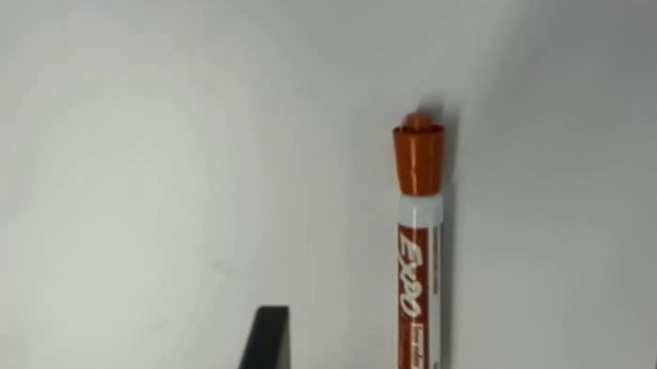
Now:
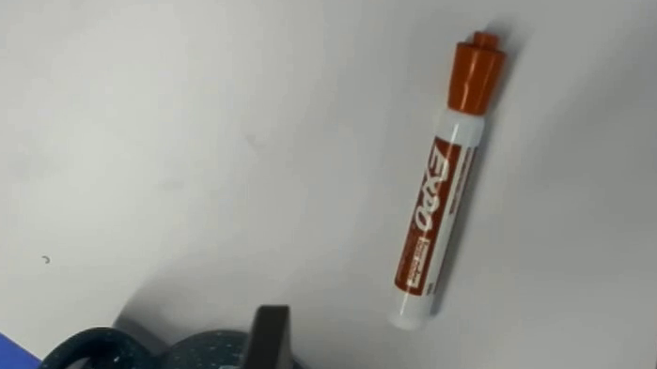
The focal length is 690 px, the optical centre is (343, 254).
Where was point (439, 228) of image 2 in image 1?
[428, 310]
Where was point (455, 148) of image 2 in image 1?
[421, 232]
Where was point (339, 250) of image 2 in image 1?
[334, 351]
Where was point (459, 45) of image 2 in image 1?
[395, 132]
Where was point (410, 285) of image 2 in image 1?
out of view
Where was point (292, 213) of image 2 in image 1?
hidden
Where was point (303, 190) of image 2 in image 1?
[282, 303]
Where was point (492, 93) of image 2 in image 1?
[441, 170]
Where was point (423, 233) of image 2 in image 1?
[413, 318]
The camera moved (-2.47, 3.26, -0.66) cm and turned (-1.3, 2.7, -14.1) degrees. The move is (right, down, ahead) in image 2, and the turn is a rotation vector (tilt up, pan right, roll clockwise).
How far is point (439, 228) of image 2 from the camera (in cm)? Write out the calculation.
In image 1: (428, 310)
Lens distortion: small
Without the rotation = (428, 310) rotated by (1.3, -2.7, 14.1) degrees = (381, 309)
Shift in y = 309 − 228 = 81 px
Pixels from centre = 309 − 254 = 55 px
Depth = (focal length × move down − pixels from centre × move ahead) ÷ shift = (690 × 3.26 − 55 × (-0.66)) ÷ 81 = (2249.4 − (-36.3)) ÷ 81 = 2285.7 ÷ 81 = 28.2 cm
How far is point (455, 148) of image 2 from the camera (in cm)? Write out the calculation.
In image 1: (421, 232)
Lens distortion: small
Without the rotation = (421, 232) rotated by (1.3, -2.7, 14.1) degrees = (393, 232)
Shift in y = 232 − 148 = 84 px
Pixels from centre = 232 − 254 = -22 px
Depth = (focal length × move down − pixels from centre × move ahead) ÷ shift = (690 × 3.26 − (-22) × (-0.66)) ÷ 84 = (2249.4 − 14.52) ÷ 84 = 2234.88 ÷ 84 = 26.6 cm
